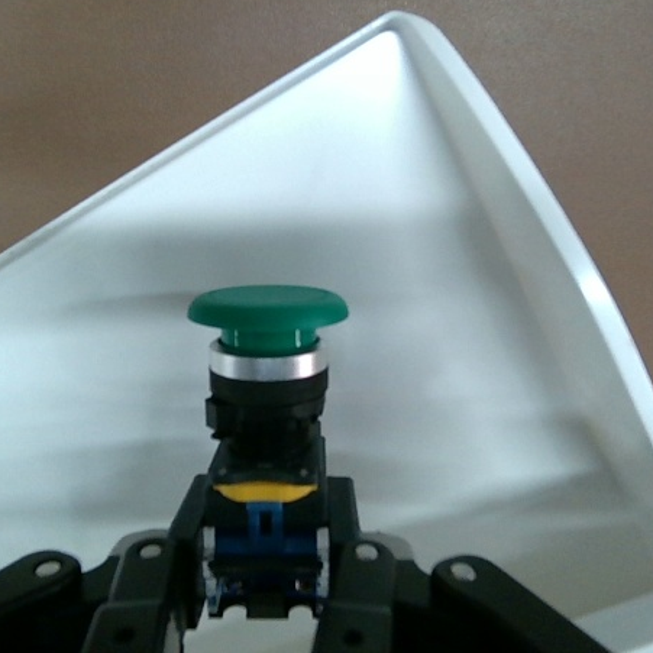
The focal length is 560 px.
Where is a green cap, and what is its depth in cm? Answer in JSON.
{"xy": [267, 320], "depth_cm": 13.4}
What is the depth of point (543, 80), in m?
0.23
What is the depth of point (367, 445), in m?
0.25
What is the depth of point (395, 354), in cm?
23.9
